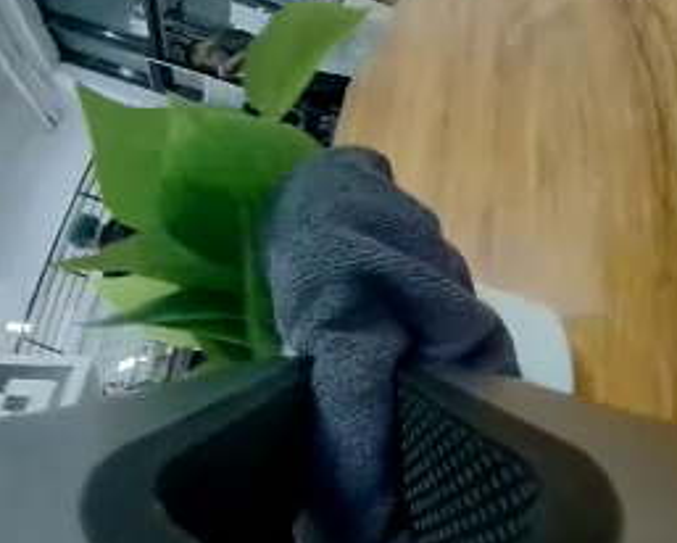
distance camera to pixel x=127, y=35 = 452 centimeters
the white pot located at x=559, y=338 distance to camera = 18 centimeters
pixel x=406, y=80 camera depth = 52 centimeters
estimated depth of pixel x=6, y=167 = 574 centimeters
